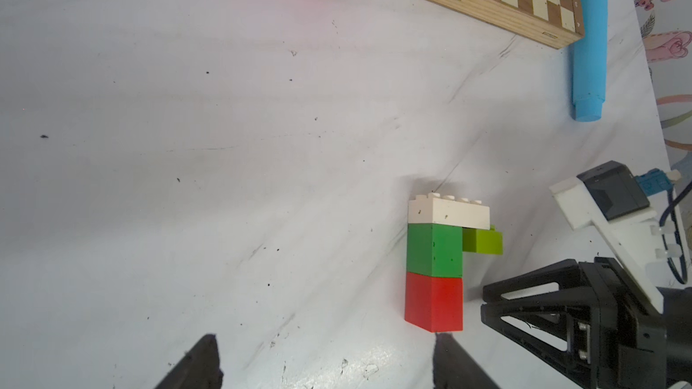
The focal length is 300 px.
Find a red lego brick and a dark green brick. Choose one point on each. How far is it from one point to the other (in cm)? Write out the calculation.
Red lego brick: pixel (434, 294), depth ≈ 22.5 cm
Dark green brick: pixel (434, 242), depth ≈ 23.1 cm
Difference in the image plane ≈ 3.6 cm
Depth difference = 23.1 - 22.5 = 0.6 cm
Straight-line distance = sqrt(difference in the image plane^2 + depth difference^2) = sqrt(3.6^2 + 0.6^2) = 3.6 cm
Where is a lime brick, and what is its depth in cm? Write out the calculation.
Position in the image: (484, 242)
Opposite edges: (462, 239), (502, 239)
Size in pixels = 502 - 462 = 40 px
Physical size ≈ 3.5 cm
Distance from the camera = focal length * physical size / size in pixels = 300 * 3.5 / 40 = 26.2 cm
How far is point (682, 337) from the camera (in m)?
0.187
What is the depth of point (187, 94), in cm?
20.3
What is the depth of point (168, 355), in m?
0.182
